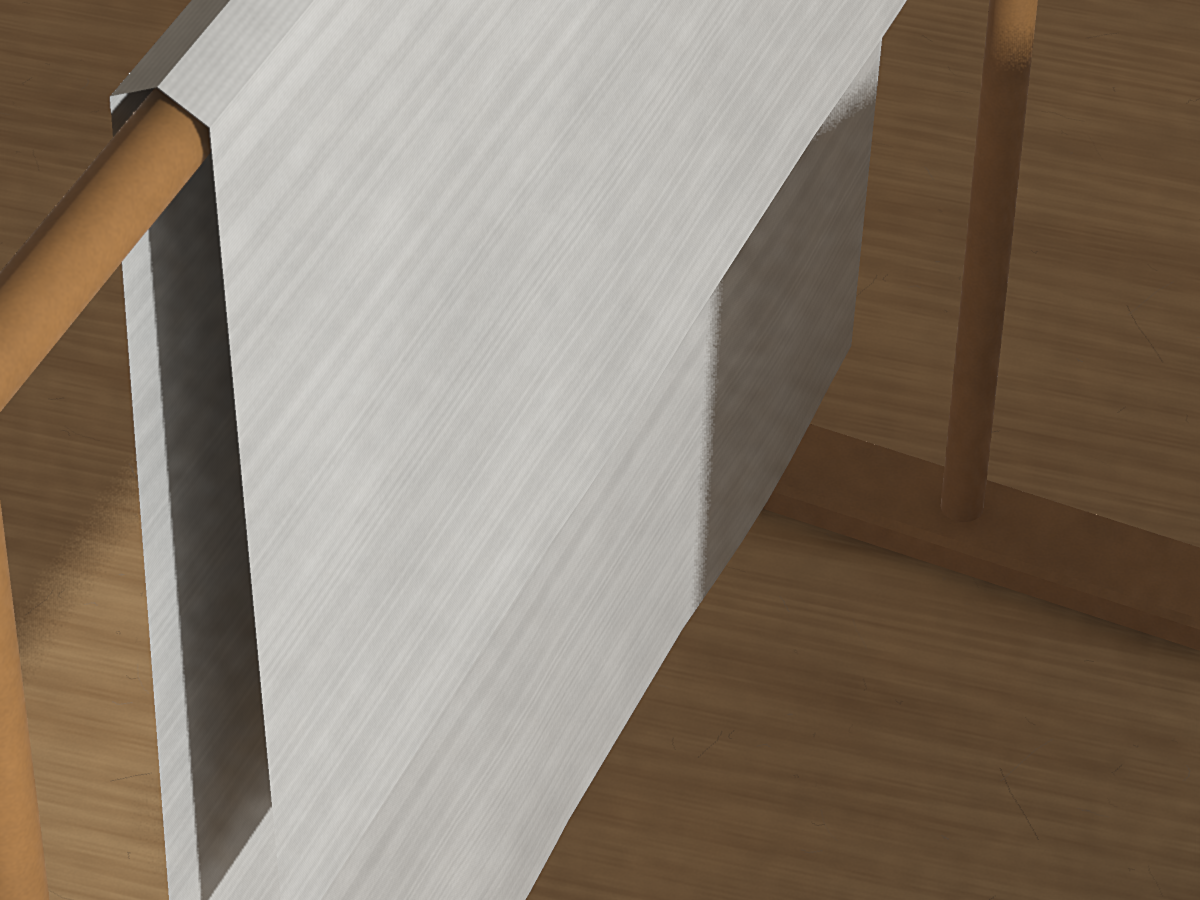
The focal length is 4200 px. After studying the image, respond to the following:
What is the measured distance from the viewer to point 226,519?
2.271ft

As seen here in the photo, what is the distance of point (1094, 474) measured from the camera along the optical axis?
120.4 centimetres

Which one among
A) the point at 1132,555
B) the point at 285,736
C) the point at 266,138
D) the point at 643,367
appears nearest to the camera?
the point at 266,138

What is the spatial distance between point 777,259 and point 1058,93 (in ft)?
1.26

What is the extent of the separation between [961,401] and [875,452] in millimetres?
56

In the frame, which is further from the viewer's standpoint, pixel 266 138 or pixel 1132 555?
pixel 1132 555

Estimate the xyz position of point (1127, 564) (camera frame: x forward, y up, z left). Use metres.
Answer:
(1.162, -0.032, -0.146)

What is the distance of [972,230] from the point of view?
3.614 feet

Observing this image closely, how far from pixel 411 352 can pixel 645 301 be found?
0.379 feet

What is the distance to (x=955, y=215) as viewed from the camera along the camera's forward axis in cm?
128.5

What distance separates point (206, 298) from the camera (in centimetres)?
65.4

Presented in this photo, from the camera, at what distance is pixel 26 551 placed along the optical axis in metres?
1.18

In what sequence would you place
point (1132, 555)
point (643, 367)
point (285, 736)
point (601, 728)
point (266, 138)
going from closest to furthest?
point (266, 138), point (285, 736), point (643, 367), point (601, 728), point (1132, 555)

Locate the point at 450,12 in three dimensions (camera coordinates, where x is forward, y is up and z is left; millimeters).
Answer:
(666, 69, 24)

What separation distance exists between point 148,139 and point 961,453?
0.59 m

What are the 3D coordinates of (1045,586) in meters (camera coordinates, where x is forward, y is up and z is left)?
(1.162, -0.038, -0.123)

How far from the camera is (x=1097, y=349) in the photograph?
1.24 metres

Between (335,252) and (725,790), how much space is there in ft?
1.60

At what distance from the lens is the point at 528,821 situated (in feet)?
3.02

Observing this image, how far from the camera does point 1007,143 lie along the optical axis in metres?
1.08

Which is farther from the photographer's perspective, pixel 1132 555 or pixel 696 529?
pixel 1132 555

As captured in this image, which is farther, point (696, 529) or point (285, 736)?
point (696, 529)

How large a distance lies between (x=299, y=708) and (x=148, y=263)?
3.77 inches
